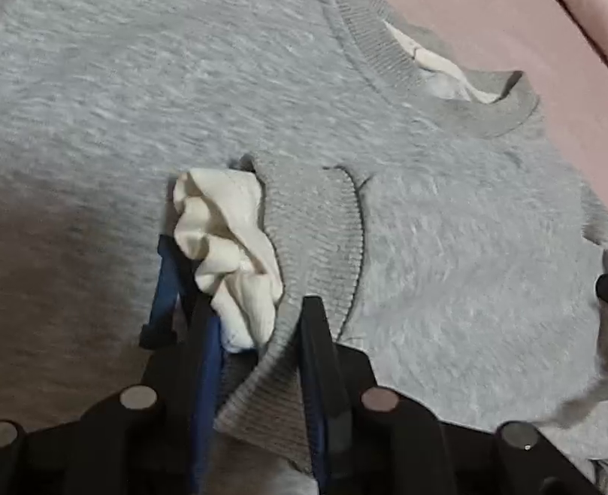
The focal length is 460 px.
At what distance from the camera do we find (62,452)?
6.7 centimetres

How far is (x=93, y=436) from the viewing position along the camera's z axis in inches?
2.57

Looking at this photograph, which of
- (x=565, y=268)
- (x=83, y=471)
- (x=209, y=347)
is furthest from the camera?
(x=565, y=268)

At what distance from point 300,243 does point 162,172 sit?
4.5cm

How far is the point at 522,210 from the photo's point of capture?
8.66 inches

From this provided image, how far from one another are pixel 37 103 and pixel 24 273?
4.9cm

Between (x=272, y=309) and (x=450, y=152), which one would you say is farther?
(x=450, y=152)

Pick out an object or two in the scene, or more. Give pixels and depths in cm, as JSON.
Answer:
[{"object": "ribbed grey cuff", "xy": [316, 223], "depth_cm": 12.9}, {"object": "grey sweatshirt", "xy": [113, 80], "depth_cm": 12.4}]

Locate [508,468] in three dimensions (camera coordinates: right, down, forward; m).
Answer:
(0.034, 0.036, 0.064)

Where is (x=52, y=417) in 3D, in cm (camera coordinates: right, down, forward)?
(-5.9, 4.3, 9.4)

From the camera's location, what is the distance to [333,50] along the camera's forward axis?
0.180 m

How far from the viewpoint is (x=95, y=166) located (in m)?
0.116

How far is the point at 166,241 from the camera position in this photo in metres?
0.123

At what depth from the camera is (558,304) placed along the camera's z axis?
0.743 feet

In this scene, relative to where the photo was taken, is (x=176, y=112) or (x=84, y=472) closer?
(x=84, y=472)

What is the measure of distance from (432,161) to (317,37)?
72 mm

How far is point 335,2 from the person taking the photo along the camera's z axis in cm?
18.1
